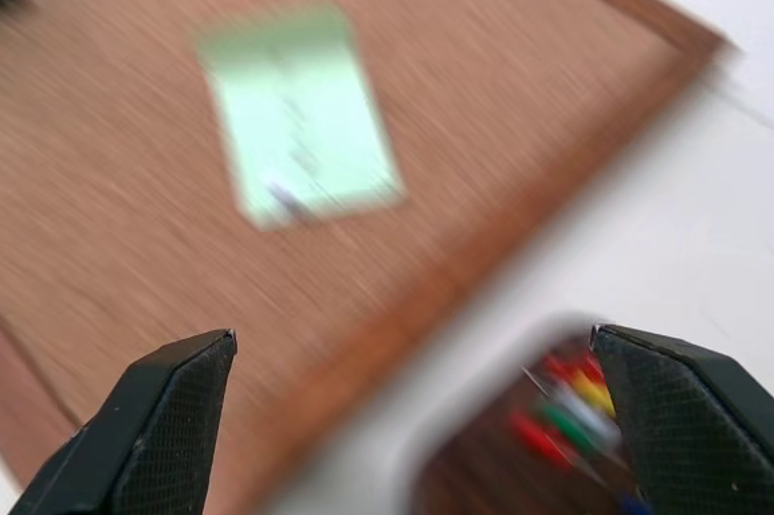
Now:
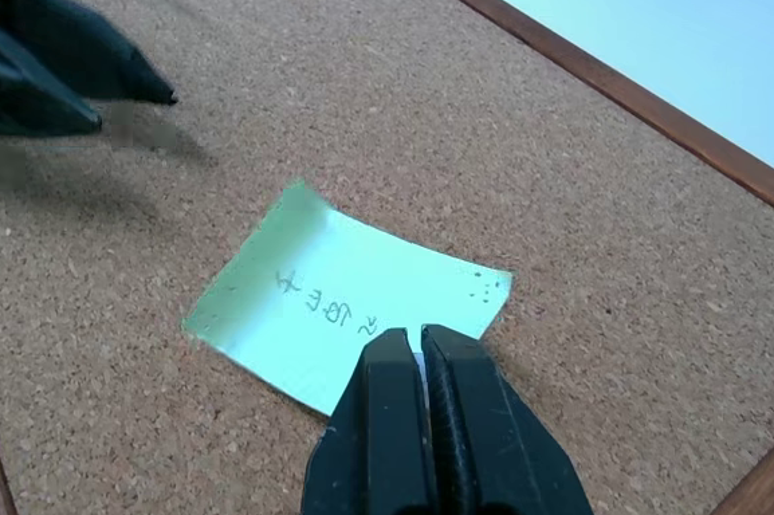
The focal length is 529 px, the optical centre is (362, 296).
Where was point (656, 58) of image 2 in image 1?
out of view
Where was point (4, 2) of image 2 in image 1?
out of view
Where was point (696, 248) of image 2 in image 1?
[509, 20]
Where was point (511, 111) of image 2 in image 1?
out of view
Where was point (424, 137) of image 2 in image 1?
out of view
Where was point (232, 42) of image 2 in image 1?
out of view
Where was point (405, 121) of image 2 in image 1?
out of view
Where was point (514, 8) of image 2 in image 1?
out of view
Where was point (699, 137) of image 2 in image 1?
out of view
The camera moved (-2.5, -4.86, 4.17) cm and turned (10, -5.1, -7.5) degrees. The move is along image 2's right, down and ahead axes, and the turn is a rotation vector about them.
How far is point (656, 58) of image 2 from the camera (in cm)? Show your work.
Match in image 1: out of view, so can't triangulate
Estimated depth ≈ 26.3 cm
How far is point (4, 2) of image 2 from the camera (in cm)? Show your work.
Match in image 1: out of view, so can't triangulate
Estimated depth ≈ 16.9 cm
